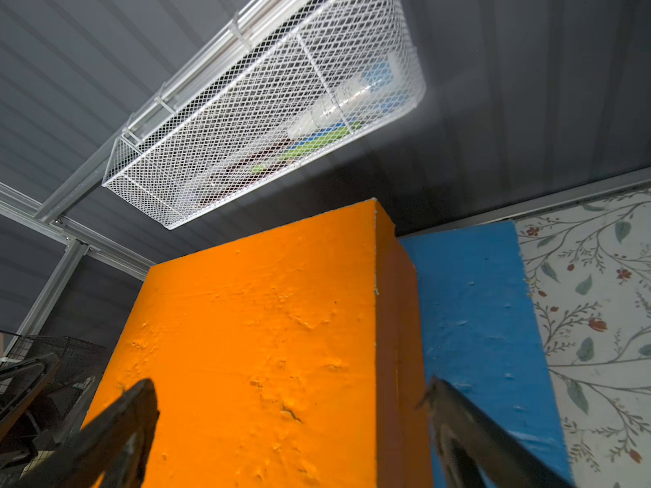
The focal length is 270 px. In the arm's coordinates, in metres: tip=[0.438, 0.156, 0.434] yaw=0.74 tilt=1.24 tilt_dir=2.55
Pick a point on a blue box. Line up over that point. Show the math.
Blue box: at (475, 304)
Spot straight below the gripper: (377, 425)
Error right in the picture ≈ 0.063 m
Error up in the picture ≈ 0.091 m
Picture right, in the arm's axes = (cos(yaw), sin(yaw)) = (cos(0.74), sin(0.74)) = (0.738, 0.674)
Picture up, in the arm's axes = (-sin(yaw), cos(yaw)) = (-0.674, 0.738)
Move = error right × picture right + error up × picture up = 0.063 × (0.738, 0.674) + 0.091 × (-0.674, 0.738) = (-0.015, 0.110) m
New position = tip + move = (0.438, 0.156) + (-0.015, 0.110) = (0.423, 0.266) m
Length of the move = √((-0.015)² + 0.110²) = 0.111 m
Lined up already (within 0.02 m)? 0.111 ≥ 0.02, so no
